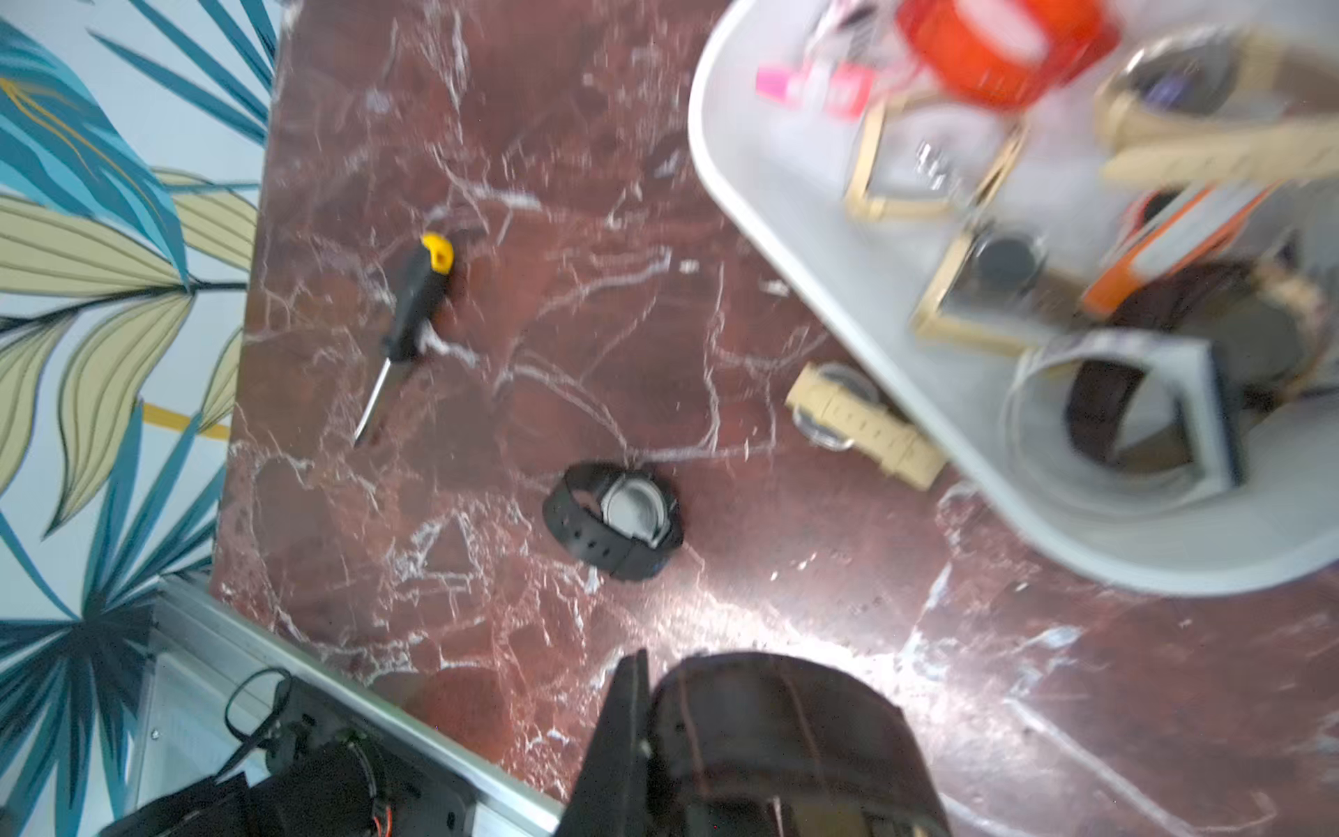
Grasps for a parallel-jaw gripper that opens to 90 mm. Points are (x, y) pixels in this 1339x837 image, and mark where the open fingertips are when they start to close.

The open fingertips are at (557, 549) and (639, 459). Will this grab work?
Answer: Yes

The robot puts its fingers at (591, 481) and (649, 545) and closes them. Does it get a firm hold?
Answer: No

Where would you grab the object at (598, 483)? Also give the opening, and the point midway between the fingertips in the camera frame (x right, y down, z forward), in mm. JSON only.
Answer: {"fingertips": [[557, 473], [681, 570]], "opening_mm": 80, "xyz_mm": [-21, 50, 234]}

